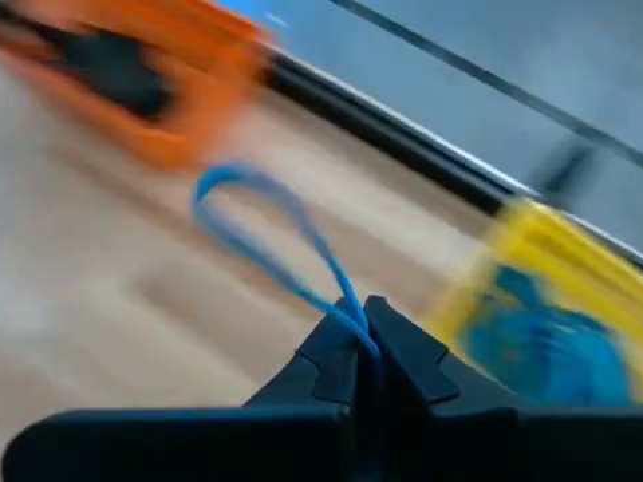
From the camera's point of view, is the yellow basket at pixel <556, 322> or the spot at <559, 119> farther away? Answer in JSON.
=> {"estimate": "spot at <559, 119>"}
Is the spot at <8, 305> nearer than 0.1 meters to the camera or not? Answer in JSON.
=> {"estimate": false}
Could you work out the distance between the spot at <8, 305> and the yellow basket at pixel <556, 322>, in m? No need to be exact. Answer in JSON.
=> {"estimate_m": 0.31}
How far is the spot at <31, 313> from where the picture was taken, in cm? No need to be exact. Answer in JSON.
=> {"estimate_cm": 24}
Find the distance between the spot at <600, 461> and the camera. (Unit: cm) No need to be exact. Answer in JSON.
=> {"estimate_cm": 4}
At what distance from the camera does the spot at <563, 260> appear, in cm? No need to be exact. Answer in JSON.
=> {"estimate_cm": 26}
